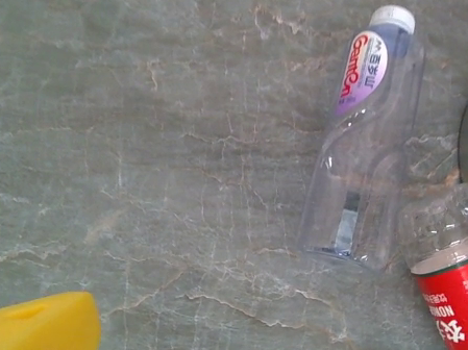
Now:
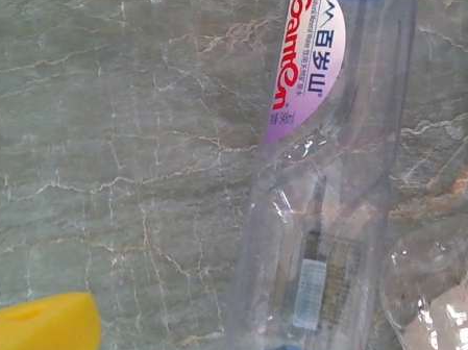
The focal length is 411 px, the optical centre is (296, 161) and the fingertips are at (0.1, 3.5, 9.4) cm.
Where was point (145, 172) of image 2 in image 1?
[247, 136]
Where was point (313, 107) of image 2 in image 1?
[367, 94]
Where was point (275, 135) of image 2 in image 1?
[343, 109]
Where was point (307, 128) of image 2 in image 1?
[363, 104]
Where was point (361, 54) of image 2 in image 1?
[395, 71]
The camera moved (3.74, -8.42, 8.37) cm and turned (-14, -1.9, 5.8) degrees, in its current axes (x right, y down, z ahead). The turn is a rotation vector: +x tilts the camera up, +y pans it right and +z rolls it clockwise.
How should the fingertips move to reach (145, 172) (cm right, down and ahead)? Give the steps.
In image 1: (247, 136)
Lens distortion: small
With the camera's turn undone = (247, 136) rotated by (14, 1.9, -5.8) degrees = (251, 37)
Shift in y = 37 - 172 = -135 px
Pixels from centre = 37 - 161 = -124 px
Depth = (focal length × move down - pixels from centre × move ahead) / shift = (411 × (-8.42) - (-124) × 8.37) / (-135) = (-3460.62 - (-1037.88)) / (-135) = -2422.74 / (-135) = 17.9 cm
Right of the camera = (x - centre x) × depth / focal length = (145 - 296) × 17.9 / 411 = -6.6 cm
Down from the camera = (y - centre y) × depth / focal length = (172 - 161) × 17.9 / 411 = 0.5 cm
Offset = (right, down, depth) - fingertips = (-6.6, 0.5, 17.9) - (0.1, 3.5, 9.4) = (-6.7, -3.0, 8.5) cm
Between the fingers? no
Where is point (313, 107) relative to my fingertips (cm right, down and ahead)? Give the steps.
In image 1: (367, 94)
Lens distortion: small
With the camera's turn undone = (367, 94) rotated by (14, 1.9, -5.8) degrees = (374, -25)
Shift in y = -25 - 107 = -132 px
Pixels from centre = -25 - 161 = -186 px
Depth = (focal length × move down - pixels from centre × move ahead) / shift = (411 × (-8.42) - (-186) × 8.37) / (-132) = (-3460.62 - (-1556.82)) / (-132) = -1903.8 / (-132) = 14.4 cm
Right of the camera = (x - centre x) × depth / focal length = (313 - 296) × 14.4 / 411 = 0.6 cm
Down from the camera = (y - centre y) × depth / focal length = (107 - 161) × 14.4 / 411 = -1.9 cm
Offset = (right, down, depth) - fingertips = (0.6, -1.9, 14.4) - (0.1, 3.5, 9.4) = (0.5, -5.4, 5.0) cm
Between the fingers? no
